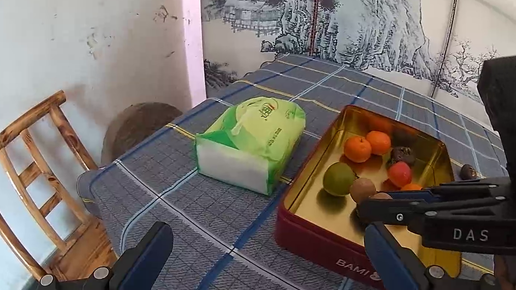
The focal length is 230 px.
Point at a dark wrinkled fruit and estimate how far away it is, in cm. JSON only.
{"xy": [400, 154], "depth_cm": 28.7}
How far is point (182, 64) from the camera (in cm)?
95.9
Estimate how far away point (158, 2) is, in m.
0.687
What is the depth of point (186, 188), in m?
0.250
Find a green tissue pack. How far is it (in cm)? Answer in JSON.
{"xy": [246, 149], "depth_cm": 22.7}
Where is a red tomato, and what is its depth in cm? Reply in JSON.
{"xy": [399, 174], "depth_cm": 25.5}
